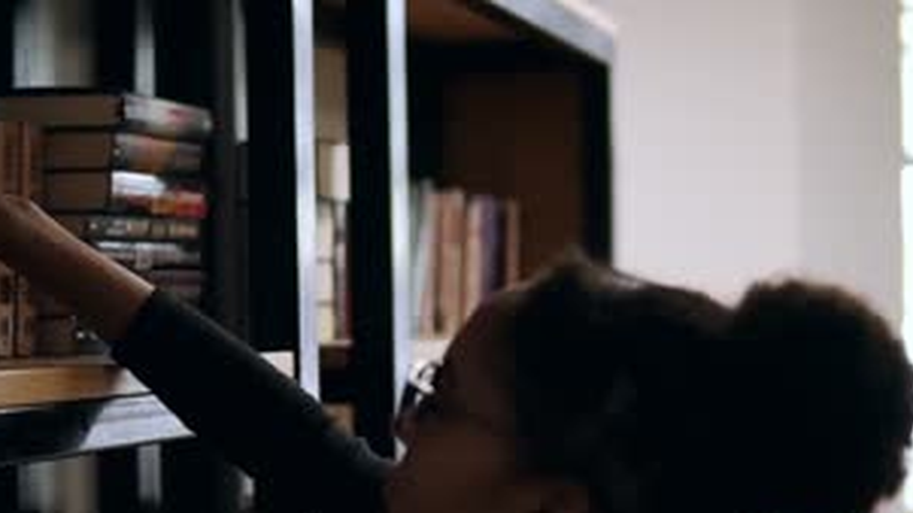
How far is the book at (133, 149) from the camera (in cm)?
156.5
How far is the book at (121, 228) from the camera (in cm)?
160.1
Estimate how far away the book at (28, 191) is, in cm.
153.6
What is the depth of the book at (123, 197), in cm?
156.5
